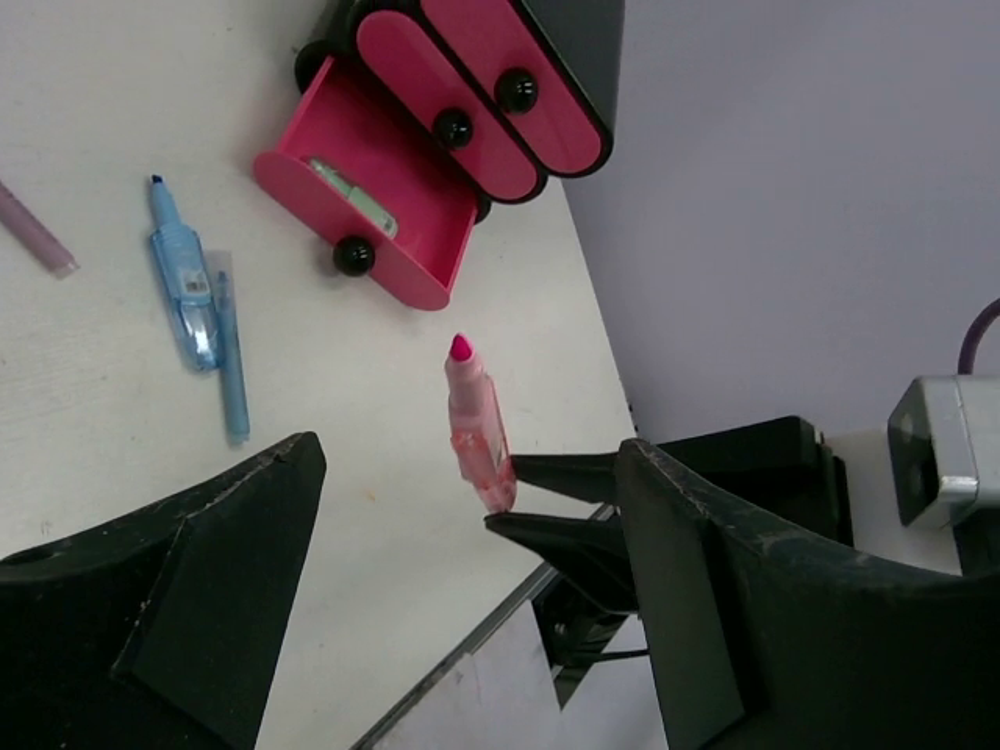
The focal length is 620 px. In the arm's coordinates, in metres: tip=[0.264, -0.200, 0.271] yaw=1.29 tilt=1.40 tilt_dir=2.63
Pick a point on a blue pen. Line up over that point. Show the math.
Blue pen: pixel (178, 253)
Going straight down, the gripper lands at: (63, 541)
Error right in the picture ≈ 0.013 m
Error up in the picture ≈ 0.162 m
Picture right, in the arm's axes = (cos(yaw), sin(yaw)) = (cos(1.29), sin(1.29)) = (0.277, 0.961)
Picture up, in the arm's axes = (-sin(yaw), cos(yaw)) = (-0.961, 0.277)
Move = error right · picture right + error up · picture up = 0.013 · (0.277, 0.961) + 0.162 · (-0.961, 0.277) = (-0.152, 0.057) m
Goal = tip + move = (0.264, -0.200) + (-0.152, 0.057) = (0.112, -0.143) m
Length of the move = √((-0.152)² + 0.057²) = 0.162 m
Already lined up (within 0.02 m)? 0.162 ≥ 0.02, so no
